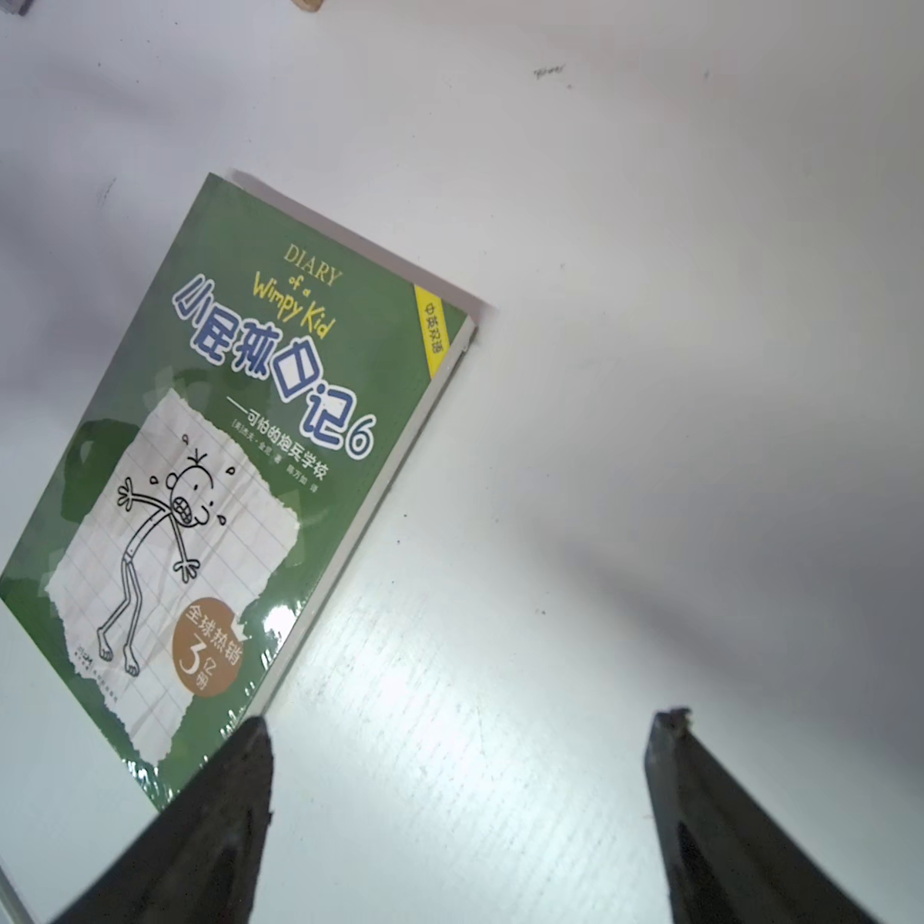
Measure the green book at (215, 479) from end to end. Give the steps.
Physical size ≈ 21.4 cm
Endpoints: (87, 712), (345, 246)
Size in pixels = √((345 − 87)² + (712 − 246)²) = 533 px
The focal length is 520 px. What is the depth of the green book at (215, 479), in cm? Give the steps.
Depth = focal length × physical size / size in pixels = 520 × 21.4 / 533 = 20.9 cm
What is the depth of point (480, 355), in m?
0.189
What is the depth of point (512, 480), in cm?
17.9
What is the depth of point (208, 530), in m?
0.213
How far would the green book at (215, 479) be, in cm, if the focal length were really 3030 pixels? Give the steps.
Depth = focal length × physical size / size in pixels = 3030 × 21.4 / 533 = 121.7 cm
